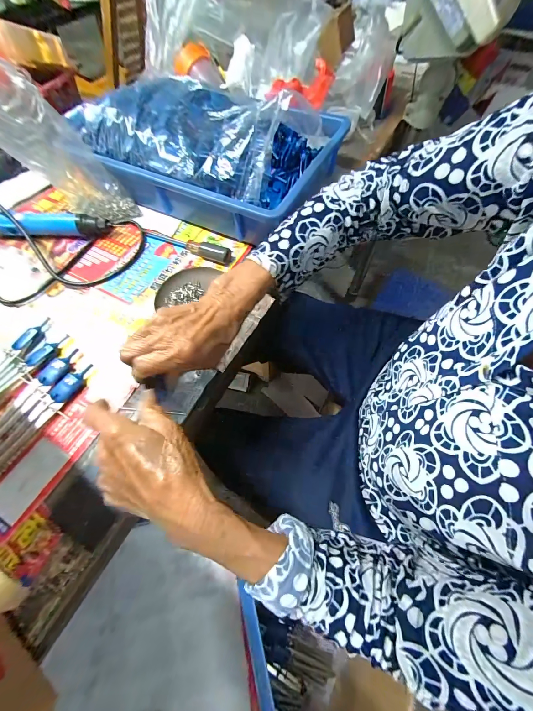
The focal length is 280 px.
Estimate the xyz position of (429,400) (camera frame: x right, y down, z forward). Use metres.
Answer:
(0.145, 0.040, 0.250)

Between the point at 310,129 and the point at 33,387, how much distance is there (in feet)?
1.902

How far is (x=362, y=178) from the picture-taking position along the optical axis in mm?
284

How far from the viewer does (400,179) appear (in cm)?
25.7

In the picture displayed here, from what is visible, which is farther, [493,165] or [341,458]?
[341,458]

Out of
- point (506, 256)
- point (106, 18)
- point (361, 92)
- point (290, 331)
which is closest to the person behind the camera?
point (506, 256)

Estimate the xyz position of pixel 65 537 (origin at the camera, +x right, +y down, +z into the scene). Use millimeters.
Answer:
(-194, 177, 274)

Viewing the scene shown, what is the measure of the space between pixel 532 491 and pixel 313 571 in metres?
0.148

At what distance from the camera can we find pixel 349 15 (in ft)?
2.040

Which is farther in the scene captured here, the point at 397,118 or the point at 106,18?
the point at 106,18

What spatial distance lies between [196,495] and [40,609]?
0.683 feet

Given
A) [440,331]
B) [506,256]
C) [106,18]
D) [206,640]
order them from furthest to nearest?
1. [106,18]
2. [206,640]
3. [440,331]
4. [506,256]

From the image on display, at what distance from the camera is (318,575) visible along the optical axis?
0.206 m

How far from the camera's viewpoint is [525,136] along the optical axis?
0.183 meters

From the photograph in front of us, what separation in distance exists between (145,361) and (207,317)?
68 mm

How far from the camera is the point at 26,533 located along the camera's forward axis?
0.918 ft

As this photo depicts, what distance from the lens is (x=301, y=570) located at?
0.648ft

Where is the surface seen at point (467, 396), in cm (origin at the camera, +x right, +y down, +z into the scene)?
(14.8, 3.0, 20.7)

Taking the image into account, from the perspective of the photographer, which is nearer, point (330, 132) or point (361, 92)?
point (330, 132)

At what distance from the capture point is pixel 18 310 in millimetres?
417

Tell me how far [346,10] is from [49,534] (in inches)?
41.14

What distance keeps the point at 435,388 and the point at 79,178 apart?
0.612 meters

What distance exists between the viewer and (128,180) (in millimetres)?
480
